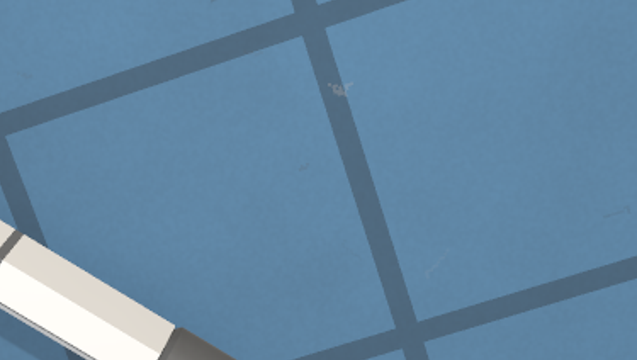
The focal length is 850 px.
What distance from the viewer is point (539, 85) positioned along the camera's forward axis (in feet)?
0.37

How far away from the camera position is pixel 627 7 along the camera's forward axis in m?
0.11

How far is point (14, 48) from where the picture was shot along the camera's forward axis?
0.358 ft

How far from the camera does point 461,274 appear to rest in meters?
0.12

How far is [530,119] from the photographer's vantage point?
4.47 inches

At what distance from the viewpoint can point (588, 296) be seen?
11.8 cm
